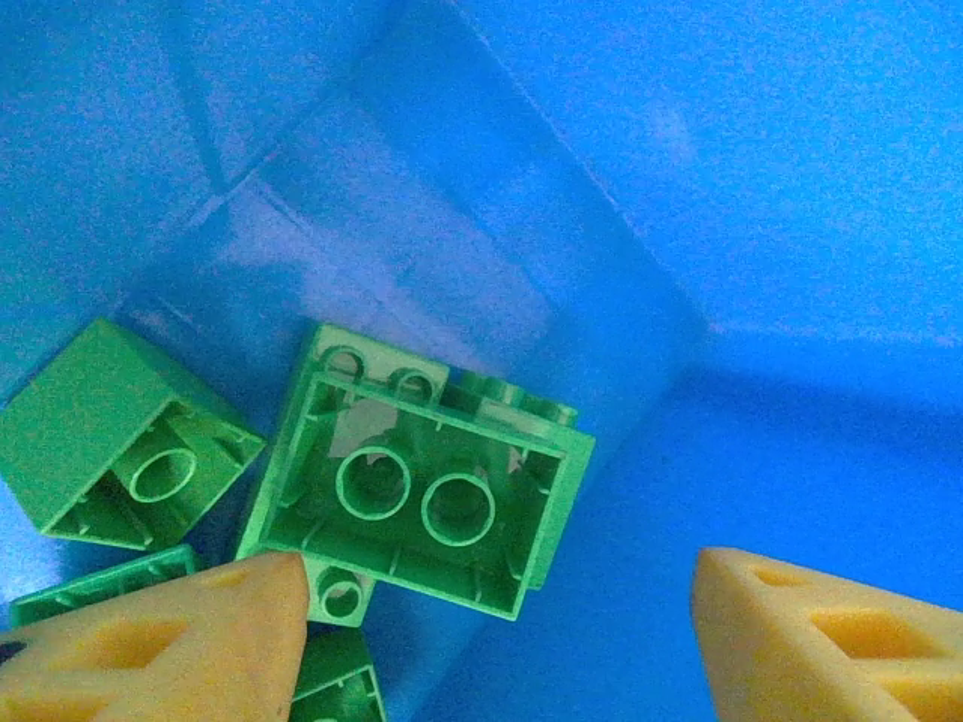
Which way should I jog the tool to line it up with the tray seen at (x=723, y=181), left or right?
right
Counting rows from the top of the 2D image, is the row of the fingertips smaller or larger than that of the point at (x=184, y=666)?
smaller
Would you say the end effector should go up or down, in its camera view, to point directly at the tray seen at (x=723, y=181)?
up
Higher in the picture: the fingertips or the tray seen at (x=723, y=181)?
the tray seen at (x=723, y=181)
